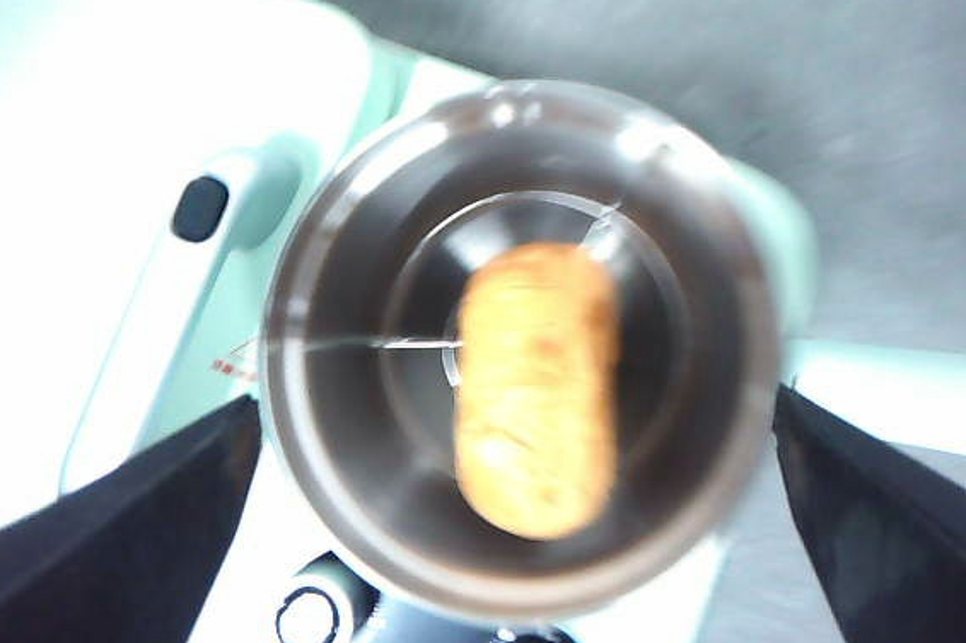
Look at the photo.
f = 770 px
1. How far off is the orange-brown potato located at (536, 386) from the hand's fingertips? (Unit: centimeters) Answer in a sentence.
The gap from the gripper tips to the orange-brown potato located at (536, 386) is around 9.3cm.
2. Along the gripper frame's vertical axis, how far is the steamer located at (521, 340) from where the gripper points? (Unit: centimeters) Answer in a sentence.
The up/down move of the end effector in its own frame that lines it up with the steamer located at (521, 340) is 3.6cm down.
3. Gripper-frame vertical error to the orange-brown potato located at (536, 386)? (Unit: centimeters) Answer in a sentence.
The gripper's vertical error to the orange-brown potato located at (536, 386), expressed in its own frame, is 4.6cm down.
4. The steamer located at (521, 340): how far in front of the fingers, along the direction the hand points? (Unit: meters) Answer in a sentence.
Along where the gripper points, the separation between its tips and the steamer located at (521, 340) is 0.089m.
